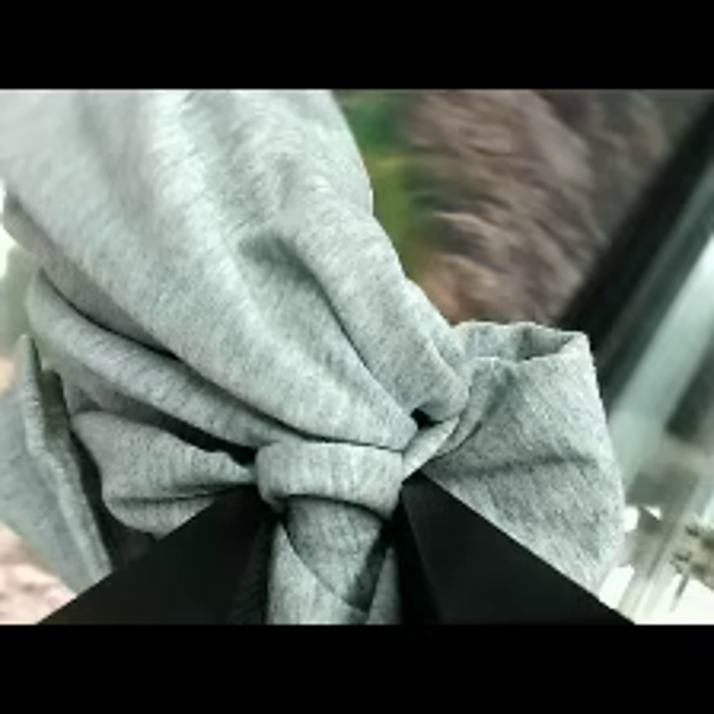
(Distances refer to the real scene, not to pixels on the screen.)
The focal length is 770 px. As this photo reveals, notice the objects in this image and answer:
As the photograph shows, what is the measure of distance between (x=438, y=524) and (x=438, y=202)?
15.09 inches

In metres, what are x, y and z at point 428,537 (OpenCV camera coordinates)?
(0.017, 0.029, 0.133)

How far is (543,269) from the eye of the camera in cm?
52.8

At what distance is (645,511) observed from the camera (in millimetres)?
530

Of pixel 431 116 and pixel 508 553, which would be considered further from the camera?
pixel 431 116

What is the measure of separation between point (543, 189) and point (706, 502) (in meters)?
0.244

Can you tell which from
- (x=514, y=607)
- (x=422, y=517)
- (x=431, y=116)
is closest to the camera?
(x=514, y=607)

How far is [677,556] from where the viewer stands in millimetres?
516

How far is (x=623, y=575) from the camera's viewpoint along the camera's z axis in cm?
52.0

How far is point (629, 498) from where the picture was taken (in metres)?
0.524

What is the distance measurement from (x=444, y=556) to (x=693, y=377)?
49.8 cm

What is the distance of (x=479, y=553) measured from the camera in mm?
124

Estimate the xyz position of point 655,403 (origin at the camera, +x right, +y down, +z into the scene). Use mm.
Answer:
(228, 24, 541)

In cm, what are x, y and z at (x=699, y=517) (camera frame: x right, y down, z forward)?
(25.1, 10.2, 52.4)

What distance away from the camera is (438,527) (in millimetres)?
134

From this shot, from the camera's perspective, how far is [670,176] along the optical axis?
581mm

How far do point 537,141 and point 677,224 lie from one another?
0.141 m

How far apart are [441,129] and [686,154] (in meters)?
0.228

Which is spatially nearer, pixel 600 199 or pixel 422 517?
pixel 422 517

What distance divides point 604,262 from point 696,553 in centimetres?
20.8

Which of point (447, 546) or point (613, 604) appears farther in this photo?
point (613, 604)

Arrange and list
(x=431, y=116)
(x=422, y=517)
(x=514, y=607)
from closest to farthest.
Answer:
(x=514, y=607) → (x=422, y=517) → (x=431, y=116)

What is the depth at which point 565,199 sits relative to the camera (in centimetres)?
53.7
